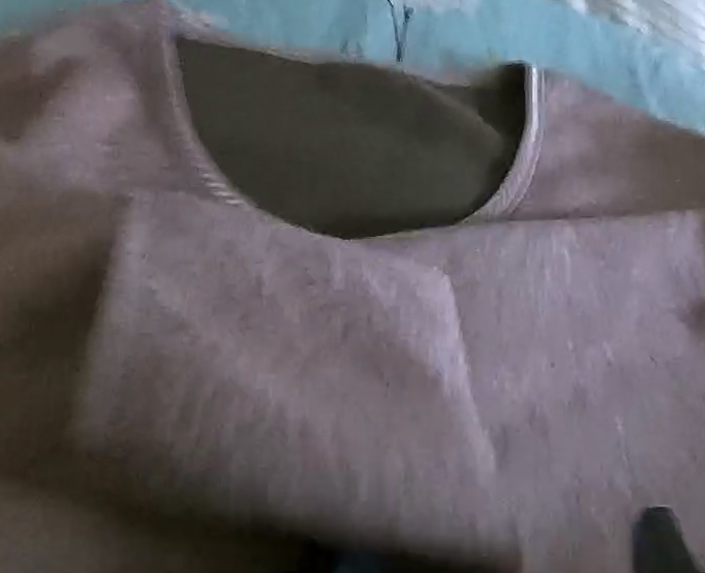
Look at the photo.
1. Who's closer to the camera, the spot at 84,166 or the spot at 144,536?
The spot at 144,536
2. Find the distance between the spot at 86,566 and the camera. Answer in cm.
10.9 cm
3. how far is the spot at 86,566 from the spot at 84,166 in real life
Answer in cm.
11.5 cm
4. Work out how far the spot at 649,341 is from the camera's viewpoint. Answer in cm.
20.2 cm
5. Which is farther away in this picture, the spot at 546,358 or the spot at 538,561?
The spot at 546,358
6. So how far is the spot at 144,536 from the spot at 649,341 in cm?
17.1 cm
